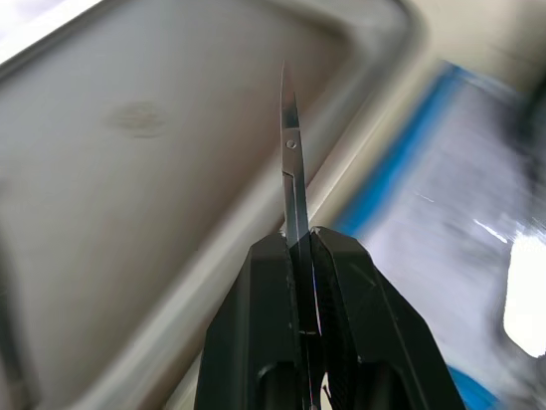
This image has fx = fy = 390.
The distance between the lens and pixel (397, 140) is 213 mm.
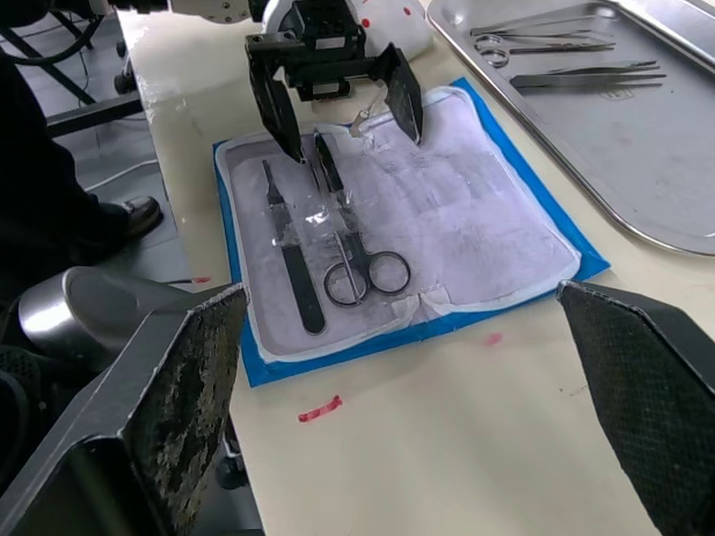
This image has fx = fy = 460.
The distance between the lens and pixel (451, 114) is 305 mm.
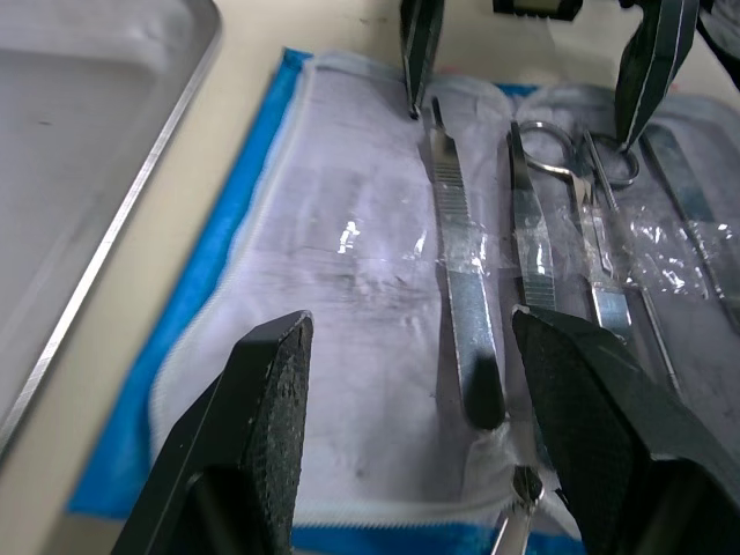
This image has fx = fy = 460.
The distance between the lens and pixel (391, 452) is 96 mm.
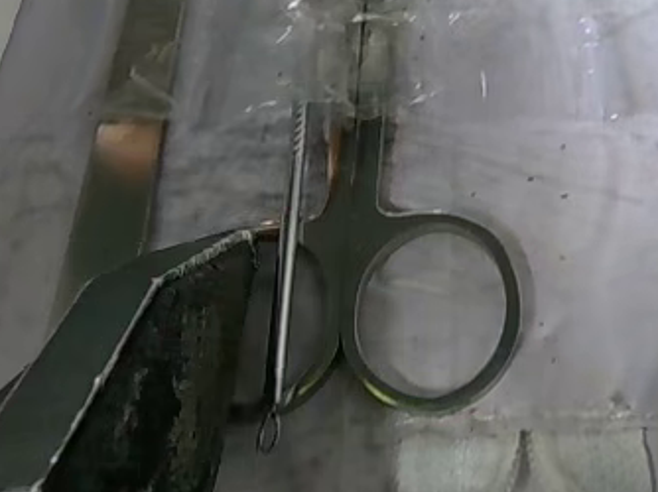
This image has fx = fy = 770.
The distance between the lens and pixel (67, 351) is 70 mm.
